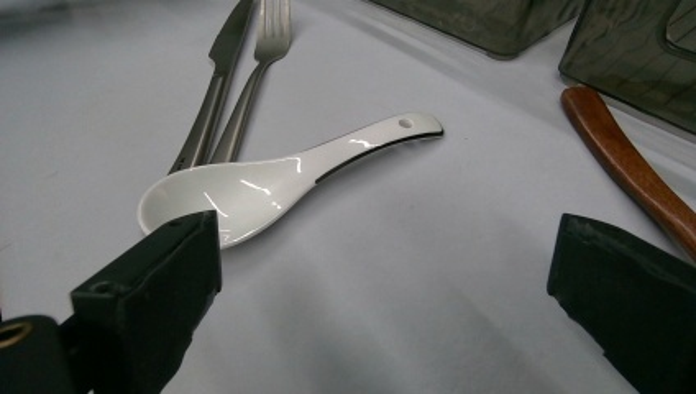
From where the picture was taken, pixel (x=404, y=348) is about 11.4 cm away.
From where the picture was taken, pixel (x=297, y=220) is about 15.0 cm away.
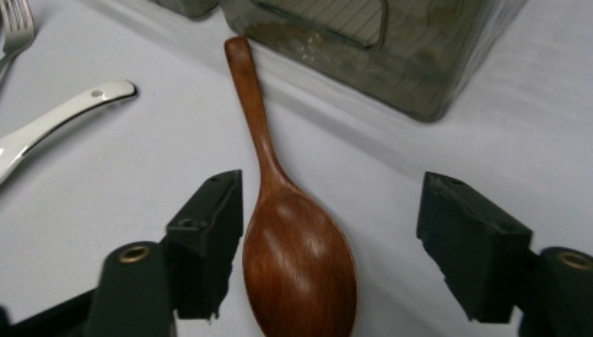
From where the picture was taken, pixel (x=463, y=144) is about 14.4 cm away.
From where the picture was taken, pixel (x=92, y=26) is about 24.1 cm away.
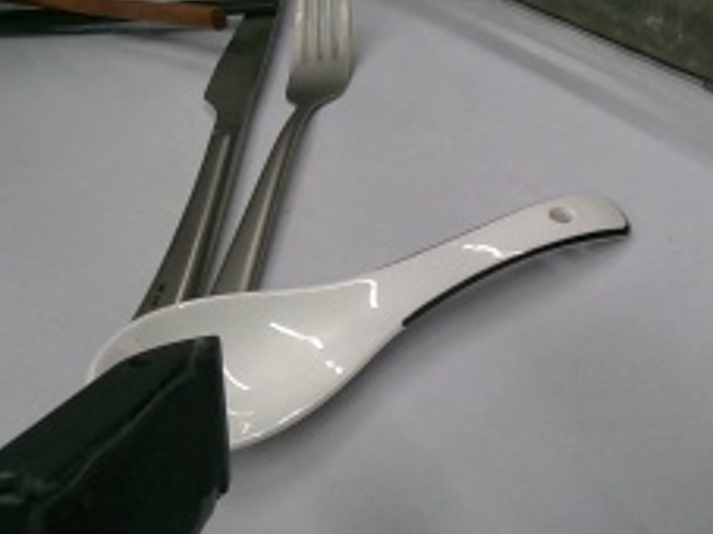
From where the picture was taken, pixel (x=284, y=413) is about 15.0 cm away.
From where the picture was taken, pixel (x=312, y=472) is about 14.9 cm away.
